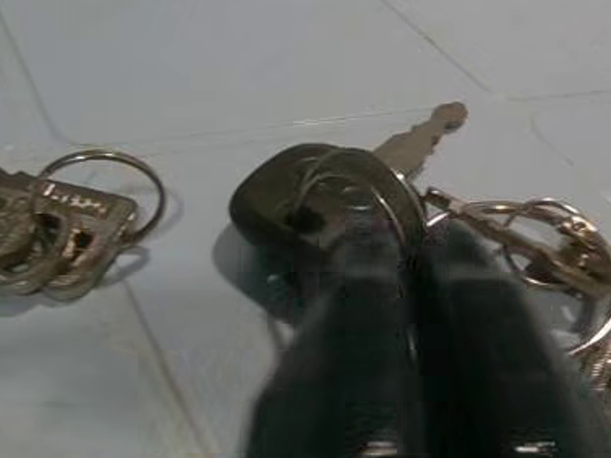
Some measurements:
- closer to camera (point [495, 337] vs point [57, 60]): point [495, 337]
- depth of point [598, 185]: 0.148 meters
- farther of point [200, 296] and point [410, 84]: point [410, 84]
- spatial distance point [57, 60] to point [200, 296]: 0.073 meters
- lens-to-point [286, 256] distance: 0.120 meters
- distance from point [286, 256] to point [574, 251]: 0.062 meters
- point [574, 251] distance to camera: 0.135 meters
